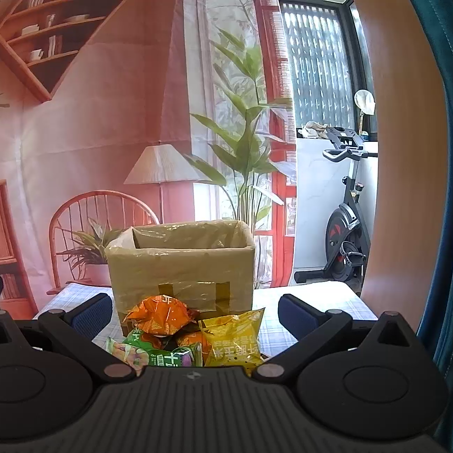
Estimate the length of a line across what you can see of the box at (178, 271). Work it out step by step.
True size ≈ 29.2 cm
Edge pixels: (111, 284), (254, 257)
Size in the image = sqrt((254 - 111)^2 + (284 - 257)^2) = 146 px
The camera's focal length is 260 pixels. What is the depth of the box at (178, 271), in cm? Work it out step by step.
Distance from the camera = focal length * true size / size in the image = 260 * 29.2 / 146 = 52.0 cm
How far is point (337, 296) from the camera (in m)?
0.648
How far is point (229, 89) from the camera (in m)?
0.763
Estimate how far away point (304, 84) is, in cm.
168.1
